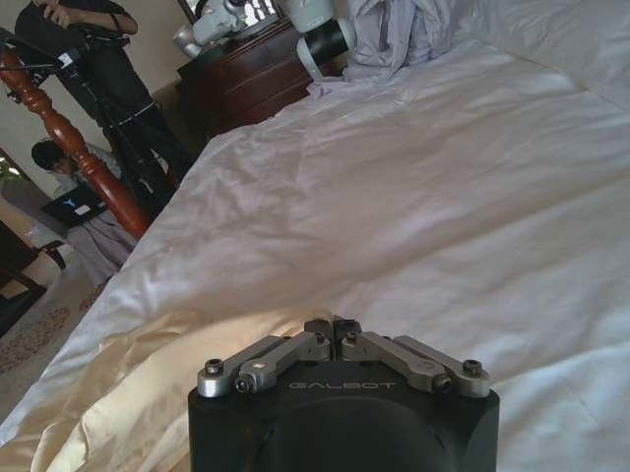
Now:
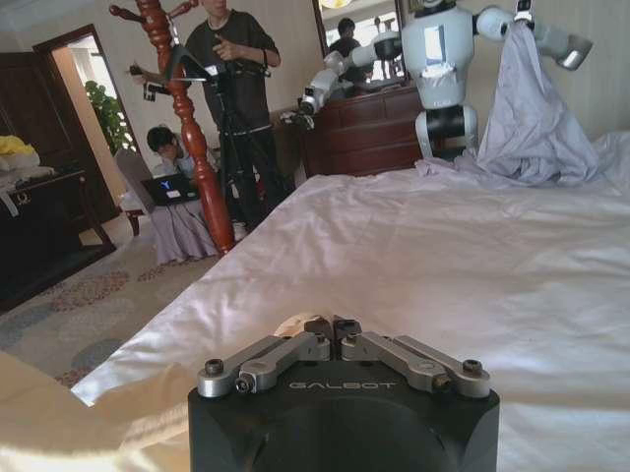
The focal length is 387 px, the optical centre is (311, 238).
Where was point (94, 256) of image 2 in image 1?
[23, 305]
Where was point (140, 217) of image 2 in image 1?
[60, 248]
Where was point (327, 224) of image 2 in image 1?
[235, 173]
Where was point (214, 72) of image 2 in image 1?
[67, 60]
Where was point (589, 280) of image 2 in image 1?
[483, 124]
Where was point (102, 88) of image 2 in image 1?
out of view
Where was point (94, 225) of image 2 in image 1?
[14, 275]
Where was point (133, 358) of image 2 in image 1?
[62, 369]
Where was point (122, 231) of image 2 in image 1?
[47, 270]
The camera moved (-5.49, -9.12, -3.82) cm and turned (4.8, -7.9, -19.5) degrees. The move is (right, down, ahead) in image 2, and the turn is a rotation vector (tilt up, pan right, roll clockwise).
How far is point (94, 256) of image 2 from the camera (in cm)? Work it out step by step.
Match in image 1: (23, 305)
Lens distortion: small
Corrected for the turn = (23, 305) rotated by (-4.8, 7.9, 19.5) degrees = (86, 247)
Disparity in y = 247 - 256 = -9 px, too small to triangulate
Depth ≈ 344.6 cm
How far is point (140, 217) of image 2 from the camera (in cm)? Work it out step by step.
Match in image 1: (60, 248)
Lens distortion: small
Corrected for the turn = (60, 248) rotated by (-4.8, 7.9, 19.5) degrees = (134, 208)
Disparity in y = 208 - 217 = -9 px, too small to triangulate
Depth ≈ 420.1 cm
